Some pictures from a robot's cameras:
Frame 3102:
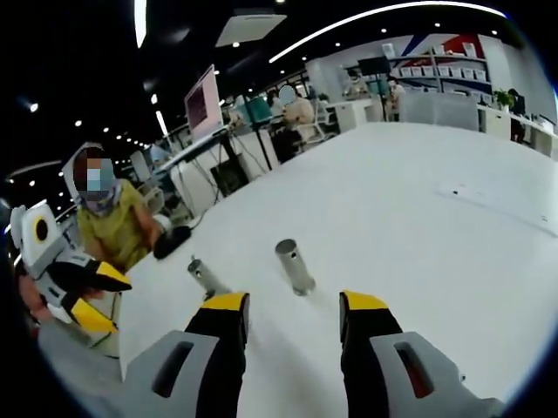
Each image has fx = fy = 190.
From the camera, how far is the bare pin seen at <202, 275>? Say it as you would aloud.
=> Seventeen centimetres.
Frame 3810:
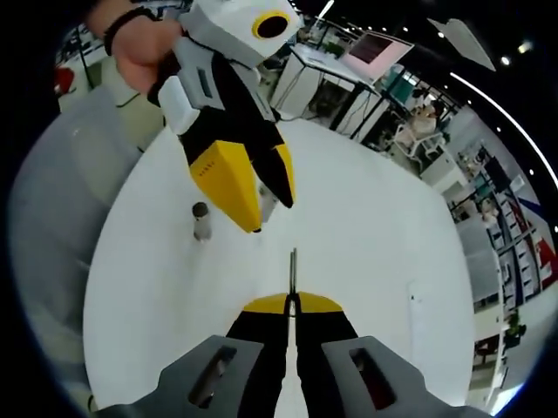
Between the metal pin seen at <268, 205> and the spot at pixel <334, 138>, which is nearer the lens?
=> The metal pin seen at <268, 205>.
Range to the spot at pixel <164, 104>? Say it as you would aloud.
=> Seven centimetres.
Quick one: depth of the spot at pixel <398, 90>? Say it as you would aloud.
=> One hundred eighteen centimetres.
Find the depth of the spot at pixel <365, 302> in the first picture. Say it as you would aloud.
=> Eight centimetres.
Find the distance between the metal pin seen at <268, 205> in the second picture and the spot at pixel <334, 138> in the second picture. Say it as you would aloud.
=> Thirty-eight centimetres.
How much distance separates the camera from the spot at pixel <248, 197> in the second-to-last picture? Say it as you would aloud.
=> Forty-four centimetres.
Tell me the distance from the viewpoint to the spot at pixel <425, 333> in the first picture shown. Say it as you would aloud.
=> Ten centimetres.
